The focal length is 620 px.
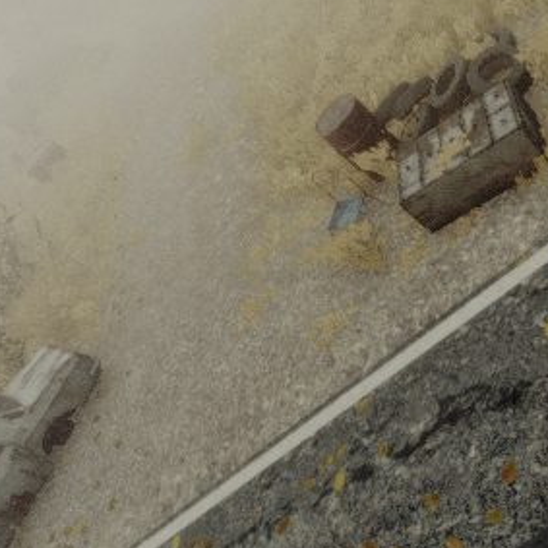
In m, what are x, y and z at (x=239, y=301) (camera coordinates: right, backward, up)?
(-0.35, -7.91, -0.31)

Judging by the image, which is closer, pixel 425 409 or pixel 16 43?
pixel 425 409

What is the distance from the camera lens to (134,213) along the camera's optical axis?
13.8 metres

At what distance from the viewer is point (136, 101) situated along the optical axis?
2011 centimetres

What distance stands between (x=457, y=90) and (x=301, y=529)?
13.9 ft

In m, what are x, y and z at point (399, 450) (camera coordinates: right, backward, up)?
(0.93, -4.42, -1.26)

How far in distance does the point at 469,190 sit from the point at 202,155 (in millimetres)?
8162

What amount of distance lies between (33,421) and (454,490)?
22.1ft

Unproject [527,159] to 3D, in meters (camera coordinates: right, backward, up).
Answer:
(2.17, -4.93, 0.98)

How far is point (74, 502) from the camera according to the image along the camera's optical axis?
8319 millimetres

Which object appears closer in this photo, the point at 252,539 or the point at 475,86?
the point at 252,539

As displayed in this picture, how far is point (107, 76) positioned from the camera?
27.1m

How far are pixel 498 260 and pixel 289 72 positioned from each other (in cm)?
630

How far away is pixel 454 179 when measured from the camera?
5.18m

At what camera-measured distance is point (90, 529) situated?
7.67 meters

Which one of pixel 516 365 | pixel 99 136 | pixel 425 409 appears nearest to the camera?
pixel 516 365

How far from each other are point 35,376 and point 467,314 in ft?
23.1

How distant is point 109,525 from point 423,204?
490 centimetres

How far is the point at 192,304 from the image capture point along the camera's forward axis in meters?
8.93

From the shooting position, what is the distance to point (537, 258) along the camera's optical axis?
14.3 ft

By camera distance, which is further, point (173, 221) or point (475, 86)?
point (173, 221)

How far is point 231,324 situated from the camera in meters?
7.74

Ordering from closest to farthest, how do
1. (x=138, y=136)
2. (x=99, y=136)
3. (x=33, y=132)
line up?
1. (x=138, y=136)
2. (x=99, y=136)
3. (x=33, y=132)
